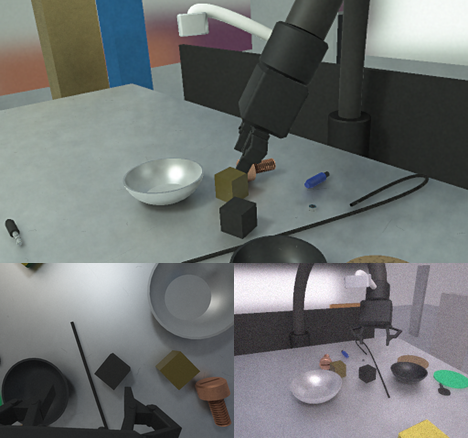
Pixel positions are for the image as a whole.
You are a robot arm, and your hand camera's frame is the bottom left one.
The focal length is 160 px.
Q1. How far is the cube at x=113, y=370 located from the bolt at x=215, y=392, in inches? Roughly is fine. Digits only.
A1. 5

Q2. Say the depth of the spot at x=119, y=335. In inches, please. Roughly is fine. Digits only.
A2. 10

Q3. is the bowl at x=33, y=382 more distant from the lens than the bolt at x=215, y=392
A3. yes

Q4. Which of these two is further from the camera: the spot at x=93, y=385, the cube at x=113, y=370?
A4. spot at x=93, y=385

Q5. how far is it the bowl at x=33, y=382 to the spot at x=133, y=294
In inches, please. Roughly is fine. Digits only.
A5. 8

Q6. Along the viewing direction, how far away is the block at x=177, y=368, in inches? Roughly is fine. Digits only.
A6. 8

